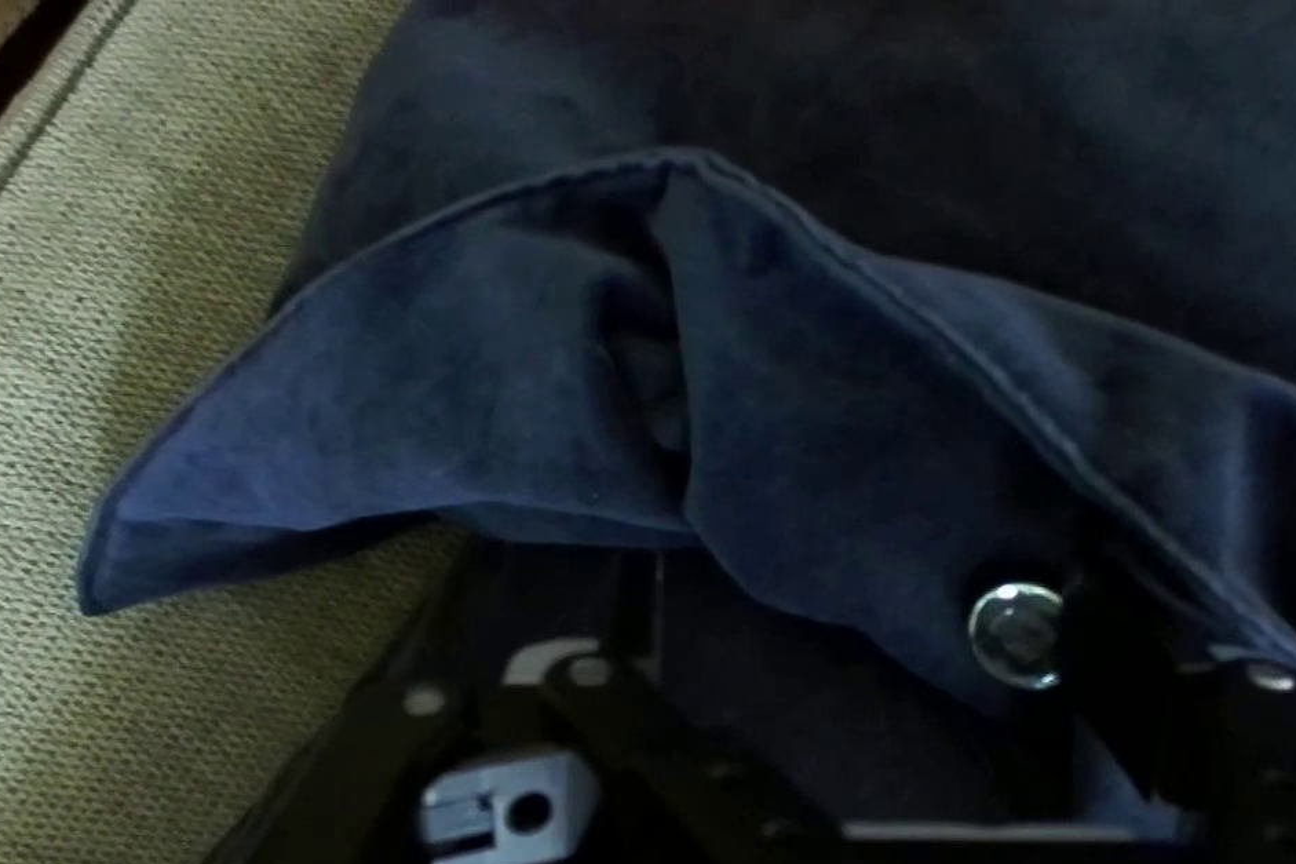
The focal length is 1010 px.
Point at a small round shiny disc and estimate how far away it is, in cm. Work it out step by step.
Pixel: (1017, 637)
Opposite edges: (1013, 686), (1016, 583)
Size in pixels = sqrt((1016 - 1013)^2 + (686 - 583)^2) = 103 px
Real size: about 1.9 cm
Depth = focal length * real size / size in pixels = 1010 * 1.9 / 103 = 18.6 cm
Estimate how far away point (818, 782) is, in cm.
19.0
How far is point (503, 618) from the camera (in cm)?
22.5
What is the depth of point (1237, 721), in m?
0.110
